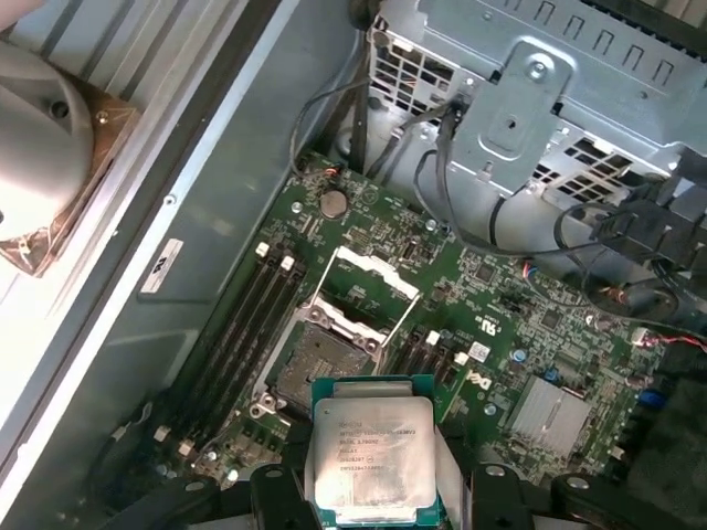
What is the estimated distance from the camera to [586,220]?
1.121 ft

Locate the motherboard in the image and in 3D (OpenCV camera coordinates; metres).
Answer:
(496, 331), at (0.106, 0.045, 0.320)

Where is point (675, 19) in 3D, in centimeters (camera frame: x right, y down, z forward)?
(19.0, -14.7, 25.4)

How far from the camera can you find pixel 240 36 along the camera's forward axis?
183 millimetres

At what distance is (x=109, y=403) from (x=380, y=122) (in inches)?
10.75

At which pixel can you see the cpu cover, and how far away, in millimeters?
[376, 266], 324 millimeters

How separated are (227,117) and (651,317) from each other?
1.041 ft

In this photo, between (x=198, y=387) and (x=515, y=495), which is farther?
(x=198, y=387)

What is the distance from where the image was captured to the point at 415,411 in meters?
0.157

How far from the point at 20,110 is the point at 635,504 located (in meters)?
0.380

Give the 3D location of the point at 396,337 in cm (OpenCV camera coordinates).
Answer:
(3.3, 4.9, 32.1)

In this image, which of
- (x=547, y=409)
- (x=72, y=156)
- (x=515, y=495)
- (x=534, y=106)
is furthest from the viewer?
(x=72, y=156)

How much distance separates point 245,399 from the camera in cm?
31.9

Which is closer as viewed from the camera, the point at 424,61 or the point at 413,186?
the point at 424,61

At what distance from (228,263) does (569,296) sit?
0.249 meters

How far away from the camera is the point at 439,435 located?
0.146 meters

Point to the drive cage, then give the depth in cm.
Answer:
[552,98], 24.8 cm

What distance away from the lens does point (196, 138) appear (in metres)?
0.181

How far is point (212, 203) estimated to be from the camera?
9.25 inches

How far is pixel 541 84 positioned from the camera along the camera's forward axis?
0.249 meters
